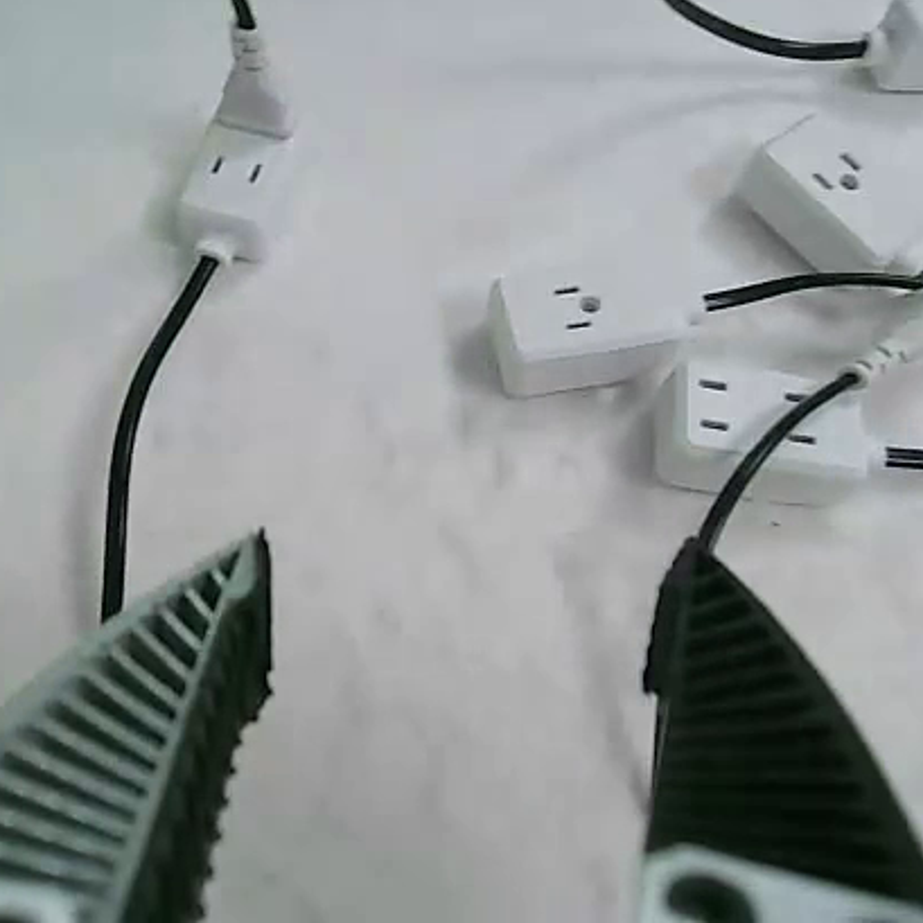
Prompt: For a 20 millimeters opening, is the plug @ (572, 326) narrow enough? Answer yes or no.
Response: No.

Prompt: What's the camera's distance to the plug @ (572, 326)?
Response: Approx. 276 millimeters.

